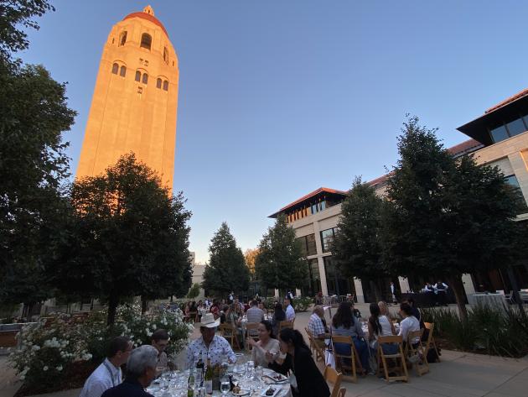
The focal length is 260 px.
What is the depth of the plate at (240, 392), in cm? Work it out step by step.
Opposite edges: (231, 393), (249, 393)
Actual size ≈ 22.9 cm
Size in the image = 249 - 231 = 18 px
Depth = focal length * actual size / size in the image = 260 * 22.9 / 18 = 330.8 cm
